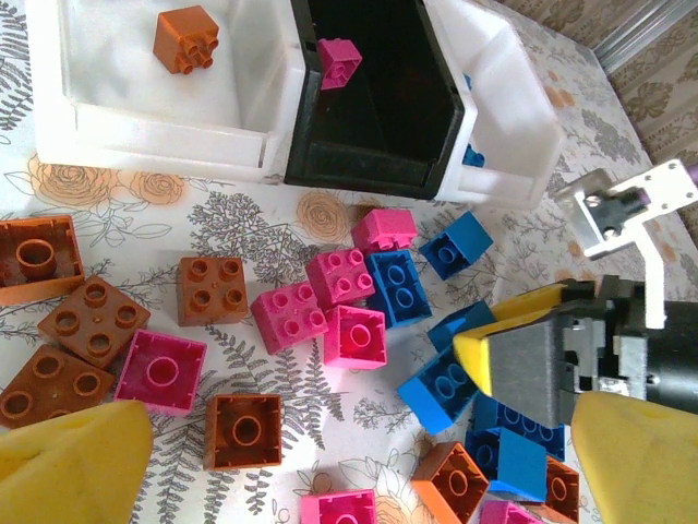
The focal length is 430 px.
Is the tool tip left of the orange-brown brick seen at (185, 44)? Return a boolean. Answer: false
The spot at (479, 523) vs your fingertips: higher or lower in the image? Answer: The spot at (479, 523) is lower in the image.
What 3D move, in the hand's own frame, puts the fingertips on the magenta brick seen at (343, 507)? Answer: Using the gripper's own axes, the move from the fingertips to the magenta brick seen at (343, 507) is 0.7 cm to the left, 12.5 cm down and 6.3 cm forward.
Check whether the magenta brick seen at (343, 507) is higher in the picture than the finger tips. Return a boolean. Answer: False.
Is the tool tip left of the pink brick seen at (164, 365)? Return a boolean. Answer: false
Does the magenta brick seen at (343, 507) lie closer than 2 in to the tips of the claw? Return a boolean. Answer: false
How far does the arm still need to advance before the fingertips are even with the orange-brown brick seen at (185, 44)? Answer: Counting only the direction the gripper points, the orange-brown brick seen at (185, 44) is ahead of the jaw tips by 22.4 cm.
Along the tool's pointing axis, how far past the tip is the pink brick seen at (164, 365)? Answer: In the gripper's forward direction, the gap from the tips to the pink brick seen at (164, 365) measures 8.2 cm.
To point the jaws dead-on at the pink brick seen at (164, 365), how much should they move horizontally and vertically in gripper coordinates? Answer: The sideways and vertical offset from the gripper's axis to the pink brick seen at (164, 365) is 8.7 cm to the left and 5.3 cm down.
